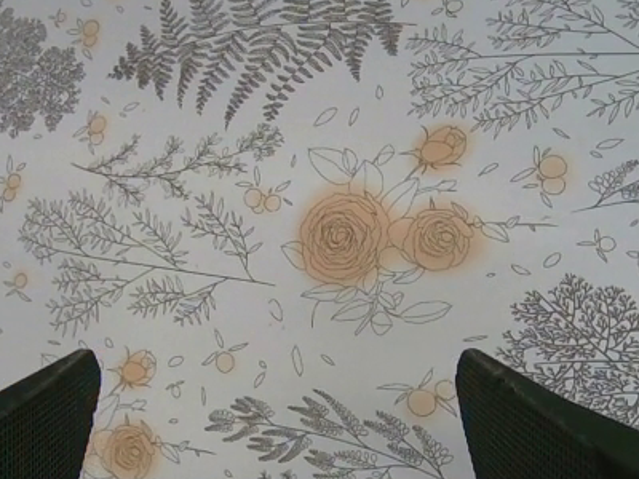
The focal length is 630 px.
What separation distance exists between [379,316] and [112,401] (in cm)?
13.6

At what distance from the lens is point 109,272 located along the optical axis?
0.310 meters

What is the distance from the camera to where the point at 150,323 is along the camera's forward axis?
0.972 ft

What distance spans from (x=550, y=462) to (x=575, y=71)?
20.4cm

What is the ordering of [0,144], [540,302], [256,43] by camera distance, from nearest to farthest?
[540,302] < [256,43] < [0,144]

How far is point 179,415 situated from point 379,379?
0.311ft

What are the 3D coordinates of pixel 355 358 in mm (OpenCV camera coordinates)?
(15, 50, 262)

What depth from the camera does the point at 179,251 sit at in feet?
0.985

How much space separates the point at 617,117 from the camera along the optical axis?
0.827 feet

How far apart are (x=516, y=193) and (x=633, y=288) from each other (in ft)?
0.183

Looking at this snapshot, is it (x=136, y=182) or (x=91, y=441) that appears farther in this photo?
(x=136, y=182)

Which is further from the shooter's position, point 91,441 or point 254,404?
point 91,441

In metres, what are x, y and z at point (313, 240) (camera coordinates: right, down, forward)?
(-0.003, 0.001, 0.280)

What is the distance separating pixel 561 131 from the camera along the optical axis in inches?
10.13

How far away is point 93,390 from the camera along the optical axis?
0.139 metres

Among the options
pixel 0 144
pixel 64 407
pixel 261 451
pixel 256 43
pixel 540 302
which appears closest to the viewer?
pixel 64 407

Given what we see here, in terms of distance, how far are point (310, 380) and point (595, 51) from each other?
0.577 ft

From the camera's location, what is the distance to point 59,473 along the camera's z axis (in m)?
0.117

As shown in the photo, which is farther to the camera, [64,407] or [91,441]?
[91,441]

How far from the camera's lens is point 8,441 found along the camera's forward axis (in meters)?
0.095

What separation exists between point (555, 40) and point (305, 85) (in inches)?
4.24

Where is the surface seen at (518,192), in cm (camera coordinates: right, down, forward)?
(7.9, -1.8, 25.7)

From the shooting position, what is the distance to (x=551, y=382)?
0.237 m
